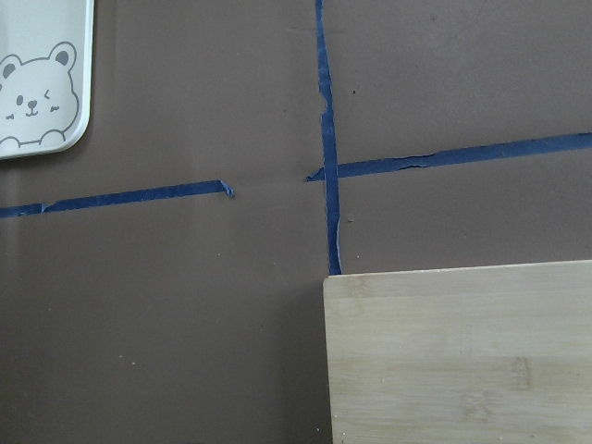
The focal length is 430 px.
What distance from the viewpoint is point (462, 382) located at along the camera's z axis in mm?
258

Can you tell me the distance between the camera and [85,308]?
367 millimetres

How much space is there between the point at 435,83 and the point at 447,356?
184mm

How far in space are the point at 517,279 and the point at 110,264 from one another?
0.311m

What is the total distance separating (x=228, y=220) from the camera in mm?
336

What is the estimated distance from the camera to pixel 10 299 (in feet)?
1.290

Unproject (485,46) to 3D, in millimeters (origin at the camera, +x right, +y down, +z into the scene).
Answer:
(129, -119, 293)

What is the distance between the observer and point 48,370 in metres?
0.371

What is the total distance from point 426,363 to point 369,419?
51 mm

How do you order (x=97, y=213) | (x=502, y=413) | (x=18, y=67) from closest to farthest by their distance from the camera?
(x=502, y=413), (x=97, y=213), (x=18, y=67)

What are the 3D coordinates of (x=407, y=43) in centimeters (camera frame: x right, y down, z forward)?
(8.0, -12.8, 30.9)

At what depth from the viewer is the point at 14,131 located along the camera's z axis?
0.413 metres

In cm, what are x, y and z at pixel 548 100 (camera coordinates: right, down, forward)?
(16.3, -7.8, 27.7)

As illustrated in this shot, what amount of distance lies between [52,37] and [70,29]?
23 millimetres

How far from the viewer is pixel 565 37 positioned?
27.9 cm

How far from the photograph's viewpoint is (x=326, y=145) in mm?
319

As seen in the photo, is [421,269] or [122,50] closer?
[421,269]

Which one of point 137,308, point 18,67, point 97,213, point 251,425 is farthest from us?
point 18,67

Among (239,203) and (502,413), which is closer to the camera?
(502,413)

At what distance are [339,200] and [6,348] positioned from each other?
0.333 meters

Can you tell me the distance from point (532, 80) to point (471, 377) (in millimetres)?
195

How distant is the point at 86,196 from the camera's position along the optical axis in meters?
0.381

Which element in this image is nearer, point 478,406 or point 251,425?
point 478,406
